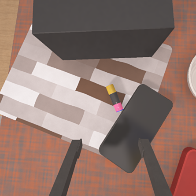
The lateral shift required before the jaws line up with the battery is 0.8 cm right.
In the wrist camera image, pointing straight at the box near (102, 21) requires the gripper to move up.
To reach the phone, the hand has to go right.
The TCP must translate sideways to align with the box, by 0.8 cm left.
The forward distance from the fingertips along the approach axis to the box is 7.2 cm.
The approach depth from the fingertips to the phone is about 7.3 cm.
